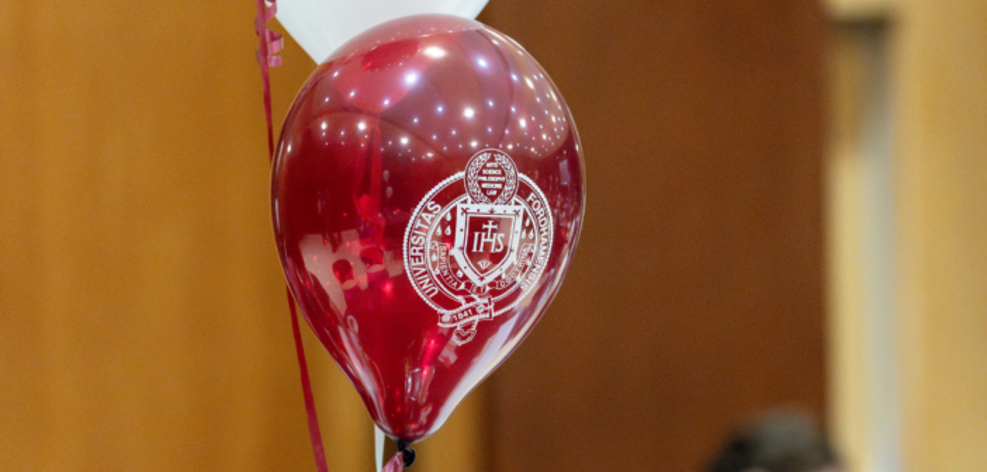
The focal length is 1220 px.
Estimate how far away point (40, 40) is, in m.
1.325
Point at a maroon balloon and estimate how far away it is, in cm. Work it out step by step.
Location: (428, 210)
Opposite edges: (407, 441), (444, 16)
Size in the image = sqrt((444 - 407)**2 + (441 - 16)**2) = 427 px
Actual size ~ 35.5 cm
Depth = focal length * actual size / size in the image = 1220 * 35.5 / 427 = 101.4 cm
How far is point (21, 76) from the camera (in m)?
1.308
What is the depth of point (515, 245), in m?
1.017
